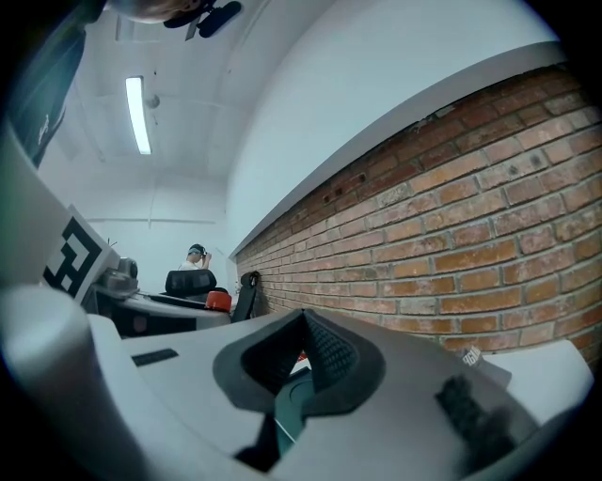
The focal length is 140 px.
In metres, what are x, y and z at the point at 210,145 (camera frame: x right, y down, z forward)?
(-1.548, -1.579, 1.857)

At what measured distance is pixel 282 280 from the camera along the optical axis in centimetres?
98.0

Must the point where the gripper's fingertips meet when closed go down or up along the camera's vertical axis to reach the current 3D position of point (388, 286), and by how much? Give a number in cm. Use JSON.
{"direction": "down", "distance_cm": 9.6}

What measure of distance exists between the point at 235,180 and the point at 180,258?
1.637 meters

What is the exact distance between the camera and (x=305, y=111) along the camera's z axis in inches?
21.46

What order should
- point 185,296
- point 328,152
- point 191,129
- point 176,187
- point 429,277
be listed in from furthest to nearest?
1. point 176,187
2. point 191,129
3. point 185,296
4. point 328,152
5. point 429,277

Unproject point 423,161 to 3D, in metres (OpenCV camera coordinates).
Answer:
(0.354, -0.233, 0.313)

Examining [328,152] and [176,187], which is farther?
[176,187]

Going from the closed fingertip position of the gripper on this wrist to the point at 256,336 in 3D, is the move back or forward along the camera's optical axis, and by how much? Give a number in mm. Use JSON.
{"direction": "back", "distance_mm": 46}

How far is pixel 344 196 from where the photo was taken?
0.559m

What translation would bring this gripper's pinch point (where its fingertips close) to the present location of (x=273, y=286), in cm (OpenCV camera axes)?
(-23.7, 32.1, 100.1)

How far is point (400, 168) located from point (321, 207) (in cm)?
38.0

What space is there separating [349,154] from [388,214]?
24.1 centimetres

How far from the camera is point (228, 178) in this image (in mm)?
2736

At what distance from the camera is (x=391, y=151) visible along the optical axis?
39.0 centimetres

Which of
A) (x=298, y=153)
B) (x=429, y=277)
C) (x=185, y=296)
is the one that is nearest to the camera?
(x=429, y=277)

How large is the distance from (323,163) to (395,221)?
313 millimetres

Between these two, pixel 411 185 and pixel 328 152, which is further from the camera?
pixel 328 152

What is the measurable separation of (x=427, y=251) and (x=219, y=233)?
291.8cm

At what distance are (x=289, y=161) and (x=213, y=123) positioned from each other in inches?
78.12

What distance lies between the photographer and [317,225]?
2.277 ft

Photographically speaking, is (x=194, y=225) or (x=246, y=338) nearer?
(x=246, y=338)

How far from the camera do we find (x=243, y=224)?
1.369 metres

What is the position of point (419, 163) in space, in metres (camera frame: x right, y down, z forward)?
(0.345, -0.228, 0.326)

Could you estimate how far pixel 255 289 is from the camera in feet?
3.826

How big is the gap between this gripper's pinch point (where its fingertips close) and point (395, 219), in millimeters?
431

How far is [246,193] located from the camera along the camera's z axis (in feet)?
4.238
